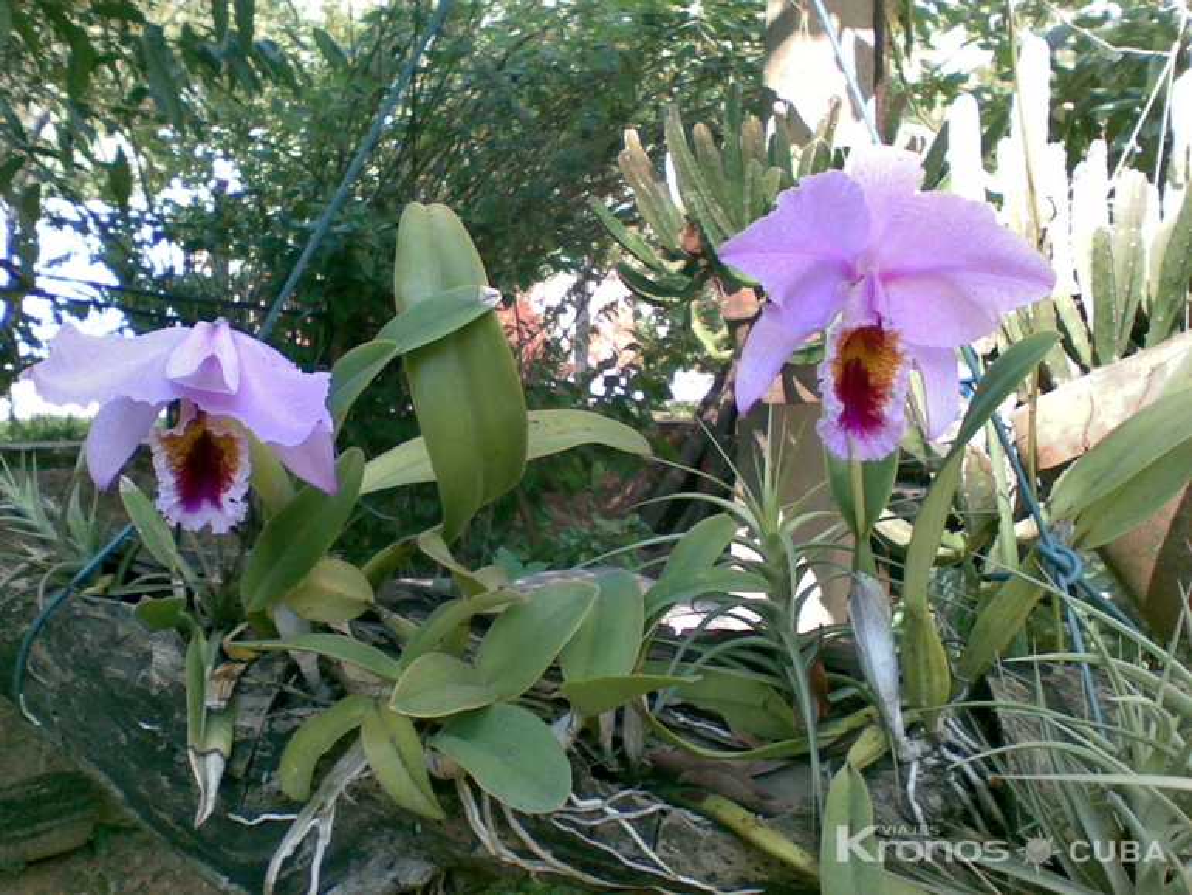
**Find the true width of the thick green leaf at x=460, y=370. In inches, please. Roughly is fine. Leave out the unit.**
2

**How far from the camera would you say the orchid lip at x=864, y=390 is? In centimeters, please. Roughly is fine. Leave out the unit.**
53

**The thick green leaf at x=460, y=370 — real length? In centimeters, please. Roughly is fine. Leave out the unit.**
15

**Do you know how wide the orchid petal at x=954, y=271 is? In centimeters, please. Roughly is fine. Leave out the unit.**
7

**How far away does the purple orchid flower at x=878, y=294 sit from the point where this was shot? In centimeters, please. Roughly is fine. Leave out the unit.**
53

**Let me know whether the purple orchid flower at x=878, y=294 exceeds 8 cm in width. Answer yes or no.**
yes

